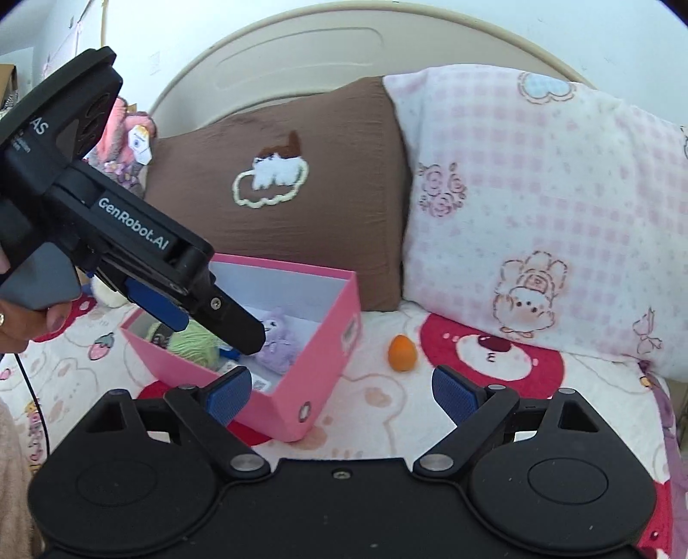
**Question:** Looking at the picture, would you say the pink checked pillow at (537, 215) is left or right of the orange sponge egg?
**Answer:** right

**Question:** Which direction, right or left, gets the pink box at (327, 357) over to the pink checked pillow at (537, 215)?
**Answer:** right

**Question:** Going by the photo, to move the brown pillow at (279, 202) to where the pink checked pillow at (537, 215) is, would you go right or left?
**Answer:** right

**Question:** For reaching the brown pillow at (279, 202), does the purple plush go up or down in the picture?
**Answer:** up

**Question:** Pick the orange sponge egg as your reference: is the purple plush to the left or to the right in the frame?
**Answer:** left

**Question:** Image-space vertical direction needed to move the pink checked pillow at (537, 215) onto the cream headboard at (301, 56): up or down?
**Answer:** up

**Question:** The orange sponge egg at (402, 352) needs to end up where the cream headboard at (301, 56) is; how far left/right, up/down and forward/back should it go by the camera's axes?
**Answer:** 15.3 centimetres to the left, 52.0 centimetres up and 6.1 centimetres forward

